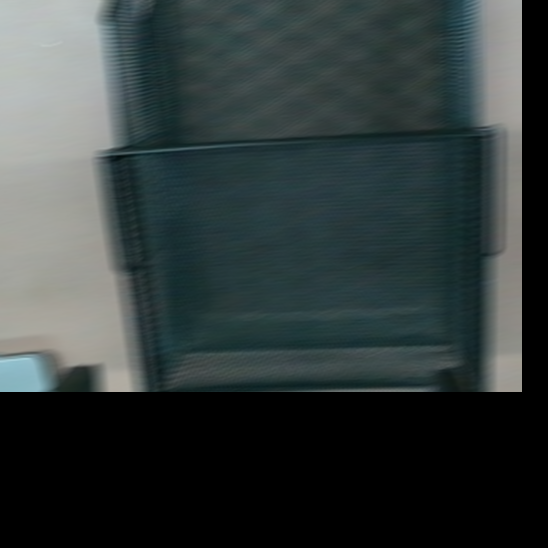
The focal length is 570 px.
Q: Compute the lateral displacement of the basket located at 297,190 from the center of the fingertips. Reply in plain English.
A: It comes to 0.3 cm right.
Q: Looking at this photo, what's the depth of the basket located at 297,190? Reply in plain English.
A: It's roughly 51.5 cm from the lens.
